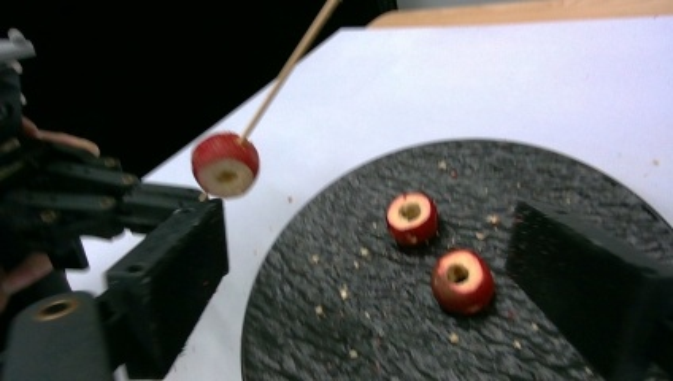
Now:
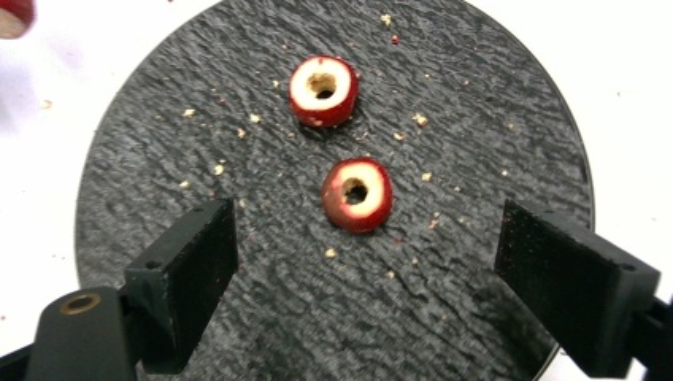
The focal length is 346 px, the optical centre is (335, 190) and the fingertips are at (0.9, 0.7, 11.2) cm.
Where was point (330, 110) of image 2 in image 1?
[421, 226]
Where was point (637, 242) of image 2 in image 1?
out of view
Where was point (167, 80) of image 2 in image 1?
[293, 245]
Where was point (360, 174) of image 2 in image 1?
[459, 259]
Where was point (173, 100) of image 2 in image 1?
[301, 255]
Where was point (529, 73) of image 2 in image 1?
[564, 165]
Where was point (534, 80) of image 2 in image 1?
[570, 168]
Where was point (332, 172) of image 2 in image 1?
[435, 264]
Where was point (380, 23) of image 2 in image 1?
[439, 169]
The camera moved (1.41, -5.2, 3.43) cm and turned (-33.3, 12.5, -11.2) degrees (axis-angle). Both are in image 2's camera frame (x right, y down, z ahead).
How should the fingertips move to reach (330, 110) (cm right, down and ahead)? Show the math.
Same point in image 1: (421, 226)
Lens distortion: small
Corrected for the turn = (421, 226) rotated by (33.3, -12.5, 11.2) degrees = (359, 24)
Shift in y = 24 - 110 = -86 px
Pixels from centre = 24 - 190 = -166 px
Depth = (focal length · move down - pixels from centre · move ahead) / shift = (346 · (-5.2) - (-166) · 3.43) / (-86) = (-1799.2 - (-569.38)) / (-86) = -1229.82 / (-86) = 14.3 cm
Right of the camera = (x - centre x) · depth / focal length = (330 - 335) · 14.3 / 346 = -0.2 cm
Down from the camera = (y - centre y) · depth / focal length = (110 - 190) · 14.3 / 346 = -3.3 cm
Offset = (right, down, depth) - fingertips = (-0.2, -3.3, 14.3) - (0.9, 0.7, 11.2) = (-1.1, -4.0, 3.1) cm
Is that point where the fingertips would close? no
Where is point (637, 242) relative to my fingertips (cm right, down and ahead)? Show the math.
Same point in image 1: out of view, so can't triangulate
Estimated depth ≈ 14.1 cm
Right of the camera = (x - centre x) · depth / focal length = (637 - 335) · 14.1 / 346 = 12.3 cm
Down from the camera = (y - centre y) · depth / focal length = (242 - 190) · 14.1 / 346 = 2.1 cm
Offset = (right, down, depth) - fingertips = (12.3, 2.1, 14.1) - (0.9, 0.7, 11.2) = (11.4, 1.4, 2.9) cm
Is that point where the fingertips would close? no
